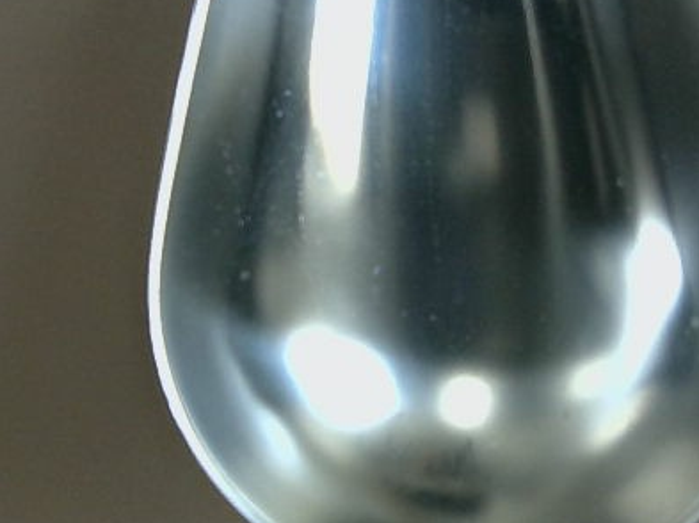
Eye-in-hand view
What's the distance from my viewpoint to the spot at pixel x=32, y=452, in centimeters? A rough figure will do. 19 cm
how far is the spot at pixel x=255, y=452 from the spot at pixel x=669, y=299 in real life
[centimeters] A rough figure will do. 8 cm
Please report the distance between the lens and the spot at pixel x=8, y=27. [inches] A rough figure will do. 7 in
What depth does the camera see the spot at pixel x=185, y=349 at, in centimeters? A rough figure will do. 14 cm
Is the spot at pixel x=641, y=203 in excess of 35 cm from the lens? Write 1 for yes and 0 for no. 0
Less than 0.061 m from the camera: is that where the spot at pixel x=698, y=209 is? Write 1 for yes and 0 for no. 0
